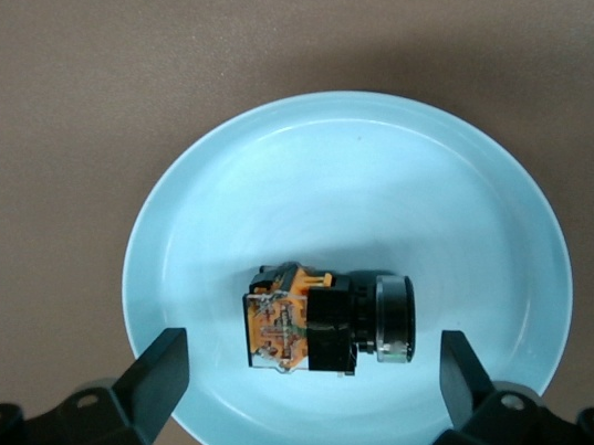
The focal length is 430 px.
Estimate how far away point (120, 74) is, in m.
0.173
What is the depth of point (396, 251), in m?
0.186
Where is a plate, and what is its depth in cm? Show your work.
Pixel: (341, 180)
Endpoints: (124, 271), (570, 271)
Size in the image = 570 - 124 = 446 px
True size ≈ 17.9 cm
Depth = focal length × true size / size in the image = 430 × 17.9 / 446 = 17.3 cm
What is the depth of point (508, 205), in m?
0.173
